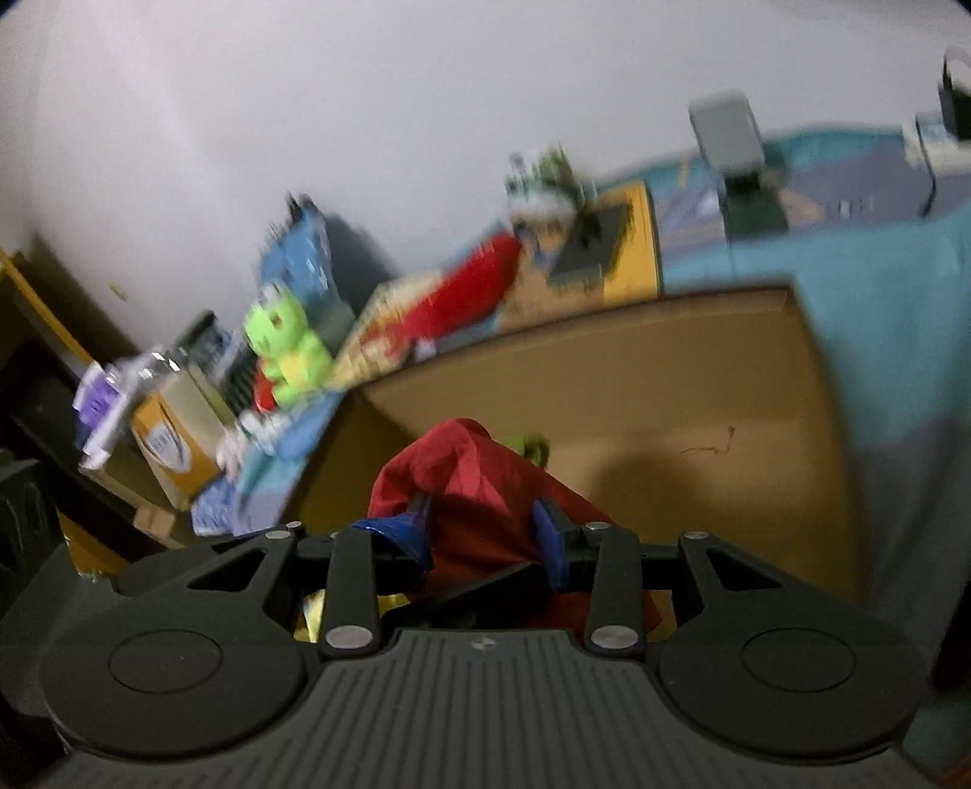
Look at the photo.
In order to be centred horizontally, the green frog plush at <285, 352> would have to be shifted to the right.
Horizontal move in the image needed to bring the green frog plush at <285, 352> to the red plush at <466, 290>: right.
